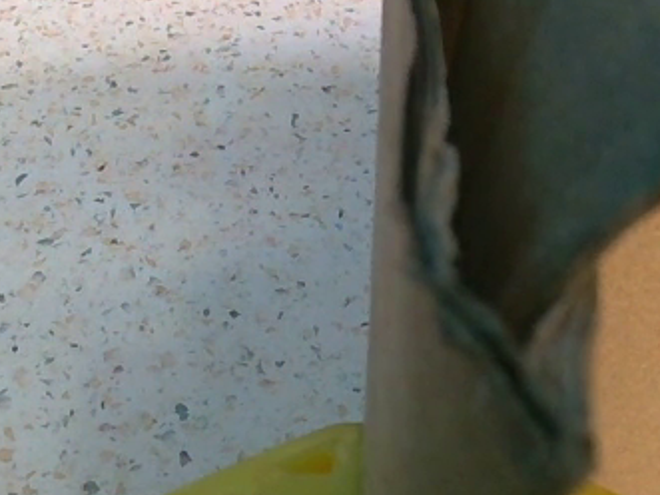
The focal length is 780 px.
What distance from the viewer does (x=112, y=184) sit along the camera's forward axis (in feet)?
0.787

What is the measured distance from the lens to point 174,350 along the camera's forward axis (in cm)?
21.1

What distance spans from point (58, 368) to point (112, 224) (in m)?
0.045

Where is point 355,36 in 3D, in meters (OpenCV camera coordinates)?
(0.010, -0.078, 0.281)

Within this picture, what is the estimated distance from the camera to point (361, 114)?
0.259 meters

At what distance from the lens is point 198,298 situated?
0.720 ft

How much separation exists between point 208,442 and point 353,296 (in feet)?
0.181

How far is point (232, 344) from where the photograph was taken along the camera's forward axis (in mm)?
212

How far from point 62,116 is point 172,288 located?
0.076m

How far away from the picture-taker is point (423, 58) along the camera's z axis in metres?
0.063

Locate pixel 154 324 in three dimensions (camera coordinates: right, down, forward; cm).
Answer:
(-4.7, 2.0, 21.5)

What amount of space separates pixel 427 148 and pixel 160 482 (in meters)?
0.156

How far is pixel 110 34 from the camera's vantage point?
0.904 ft

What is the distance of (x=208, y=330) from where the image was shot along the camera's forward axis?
21.4 cm

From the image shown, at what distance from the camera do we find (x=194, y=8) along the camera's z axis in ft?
0.935

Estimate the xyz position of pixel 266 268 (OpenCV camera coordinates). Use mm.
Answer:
(-18, 6, 226)
